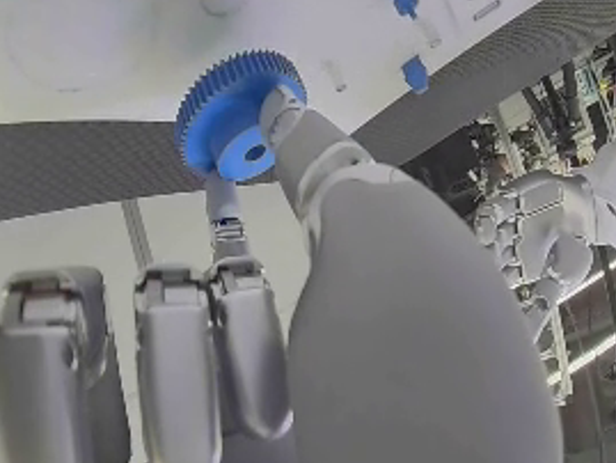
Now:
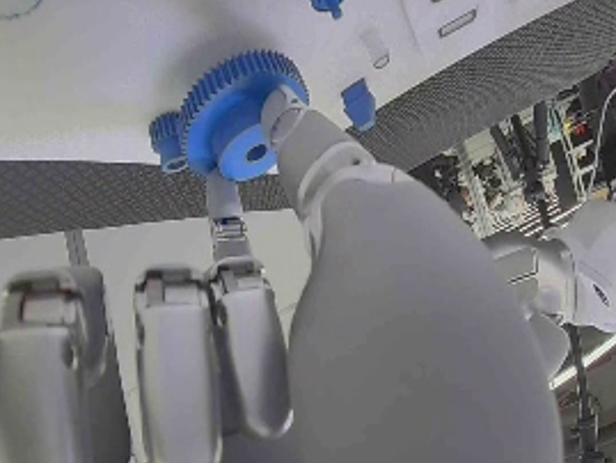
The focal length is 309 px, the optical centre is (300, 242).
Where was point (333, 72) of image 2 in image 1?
[398, 52]
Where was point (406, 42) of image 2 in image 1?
[451, 27]
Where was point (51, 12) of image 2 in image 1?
[241, 13]
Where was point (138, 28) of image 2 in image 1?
[288, 26]
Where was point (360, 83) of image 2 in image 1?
[415, 59]
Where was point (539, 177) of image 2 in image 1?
[572, 136]
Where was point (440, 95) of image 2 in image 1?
[476, 64]
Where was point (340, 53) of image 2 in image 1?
[404, 39]
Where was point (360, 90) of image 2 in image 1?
[416, 64]
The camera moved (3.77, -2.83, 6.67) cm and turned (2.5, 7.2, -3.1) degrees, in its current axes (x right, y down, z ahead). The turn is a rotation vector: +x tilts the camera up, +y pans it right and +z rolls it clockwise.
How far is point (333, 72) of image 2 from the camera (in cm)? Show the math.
Match in image 1: (398, 52)
Lens distortion: too large to triangulate
Depth ≈ 17.7 cm
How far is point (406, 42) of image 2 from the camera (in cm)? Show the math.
Match in image 1: (451, 27)
Lens distortion: too large to triangulate
Depth ≈ 16.8 cm
